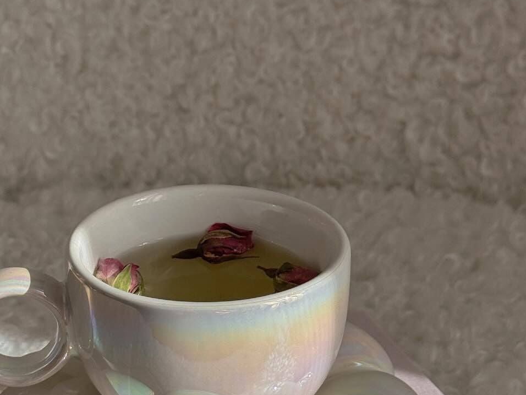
[request] How long is the mug rim in reality?
[reply] about 91 millimeters
[request] Range to the mug rim?
[reply] about 573 millimeters
